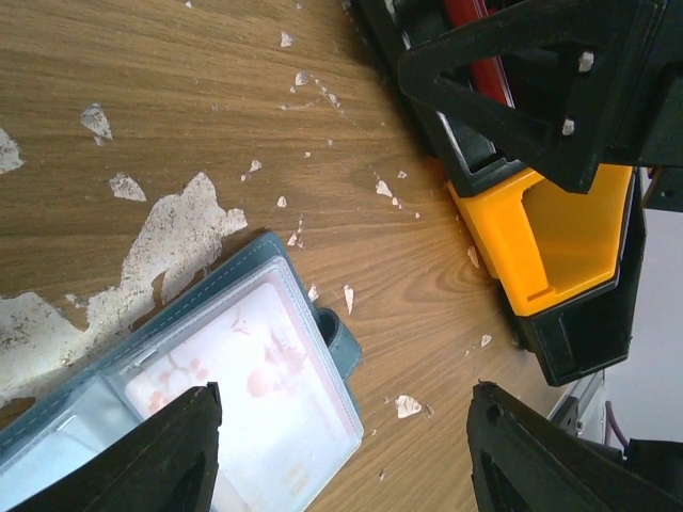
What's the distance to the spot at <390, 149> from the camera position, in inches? About 8.5 in.
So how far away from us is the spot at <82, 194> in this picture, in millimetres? About 113 mm.
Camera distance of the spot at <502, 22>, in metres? About 0.127 m.
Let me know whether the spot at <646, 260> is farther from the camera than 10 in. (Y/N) Y.
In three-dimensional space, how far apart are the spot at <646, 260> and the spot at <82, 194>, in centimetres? About 72.2 cm.
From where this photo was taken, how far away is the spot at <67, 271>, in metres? About 0.111 m.
